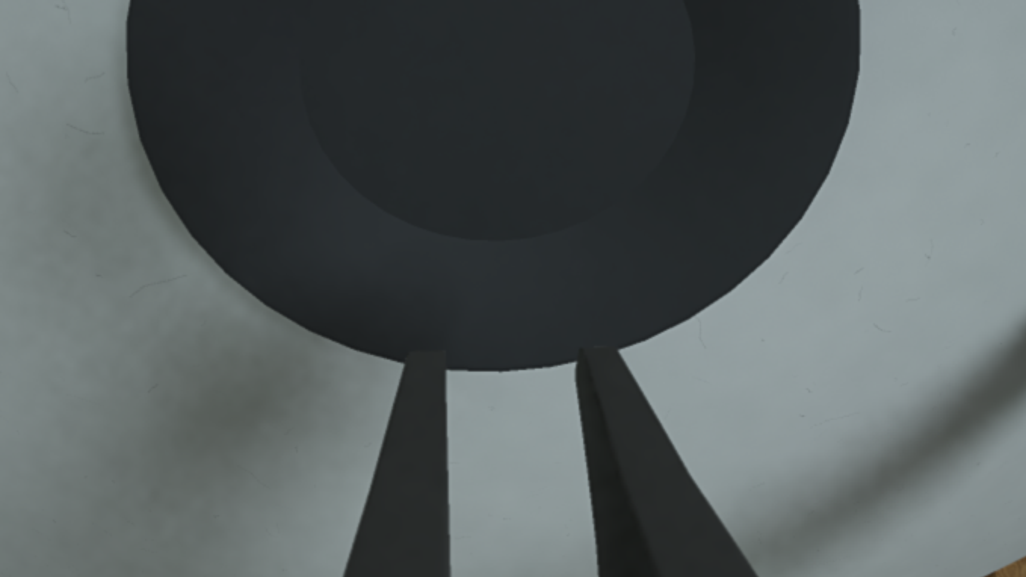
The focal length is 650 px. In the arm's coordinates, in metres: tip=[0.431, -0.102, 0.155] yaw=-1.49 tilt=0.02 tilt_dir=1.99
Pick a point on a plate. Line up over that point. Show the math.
Plate: pixel (491, 133)
Where the gripper would land: (490, 144)
Error right in the picture ≈ 0.000 m
Error up in the picture ≈ 0.003 m
Picture right, in the arm's axes = (cos(yaw), sin(yaw)) = (cos(-1.49), sin(-1.49)) = (0.081, -0.997)
Picture up, in the arm's axes = (-sin(yaw), cos(yaw)) = (0.997, 0.081)
Move = error right × picture right + error up × picture up = 0.000 × (0.081, -0.997) + 0.003 × (0.997, 0.081) = (0.003, 0.000) m
Goal = tip + move = (0.431, -0.102) + (0.003, 0.000) = (0.434, -0.102) m
Distance to move = √(0.003² + 0.000²) = 0.003 m
Lined up to begin with (within 0.02 m)? 0.003 < 0.02, so yes
